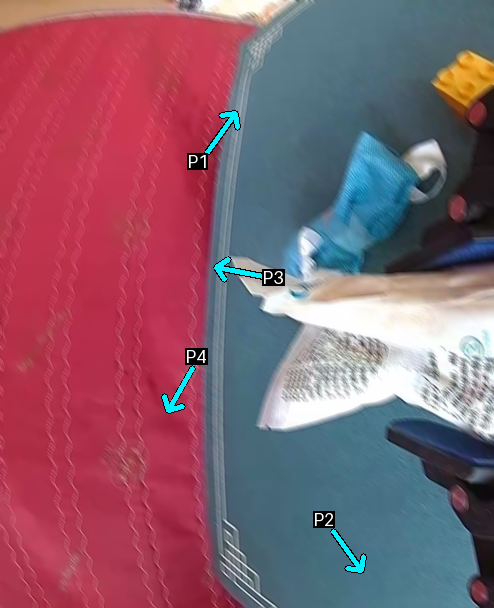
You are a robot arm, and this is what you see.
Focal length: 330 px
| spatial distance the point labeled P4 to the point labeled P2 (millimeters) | 320 |
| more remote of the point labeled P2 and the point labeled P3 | point labeled P3 |
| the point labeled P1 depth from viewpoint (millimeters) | 387 |
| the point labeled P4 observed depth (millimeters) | 422 |
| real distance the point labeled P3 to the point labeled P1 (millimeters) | 211 |
